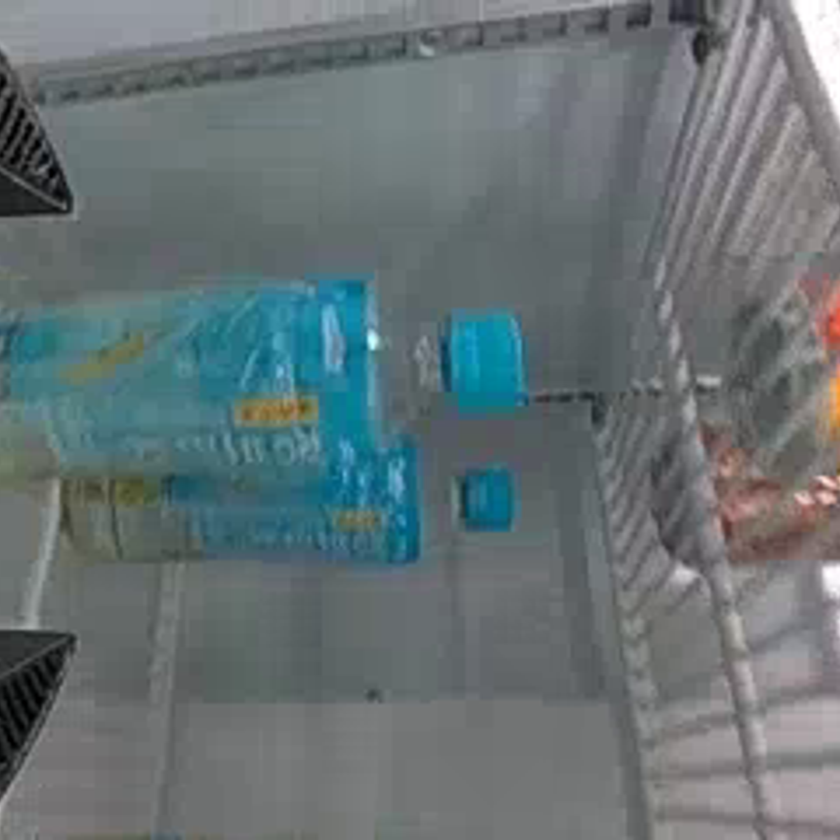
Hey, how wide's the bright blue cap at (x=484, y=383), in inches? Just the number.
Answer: 0.9
